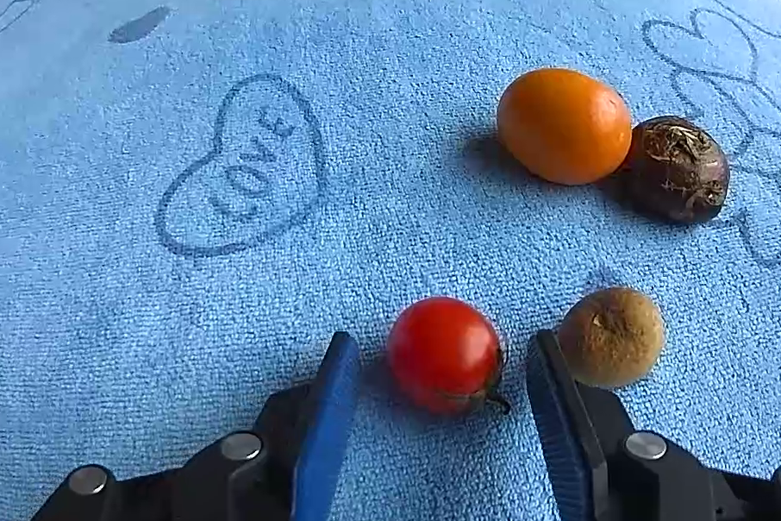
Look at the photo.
Q: Picture a shutter sliding up over the image from the bottom. Which gets covered first: the dark brown fruit at (x=675, y=175) or the small brown fuzzy fruit at (x=613, y=331)?
A: the small brown fuzzy fruit
Q: Is this statement false or true: the red tomato at (x=440, y=347) is not to the left of the small brown fuzzy fruit at (x=613, y=331)?
A: false
Q: Compared with panning left, does panning the camera right carry less or more chance of the dark brown fruit at (x=675, y=175) blocking the middle of the view?
A: more
Q: Suppose this picture is shown in a mirrored, selfie-style preview. Does the red tomato at (x=440, y=347) appear on the right or left side of the dark brown fruit at (x=675, y=175)?
A: right
